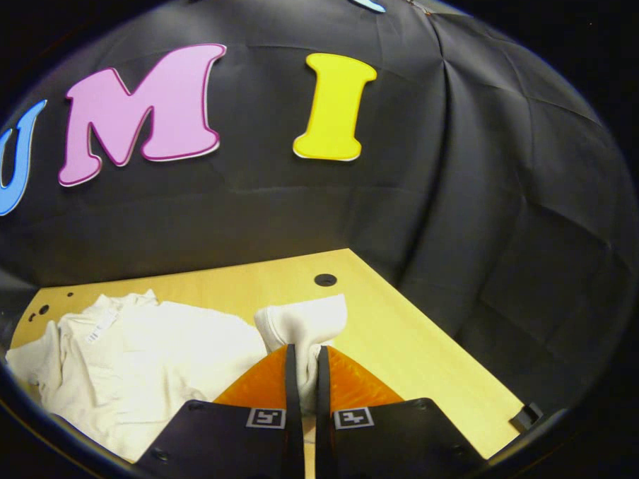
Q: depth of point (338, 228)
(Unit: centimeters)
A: 63.0 centimeters
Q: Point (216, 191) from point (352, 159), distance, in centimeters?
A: 32.4 centimeters
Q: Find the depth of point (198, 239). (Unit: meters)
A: 0.475 meters
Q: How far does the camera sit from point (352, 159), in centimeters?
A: 51.7 centimeters
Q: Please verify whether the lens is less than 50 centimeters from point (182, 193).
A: Yes
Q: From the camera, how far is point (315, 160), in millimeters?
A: 483 millimeters
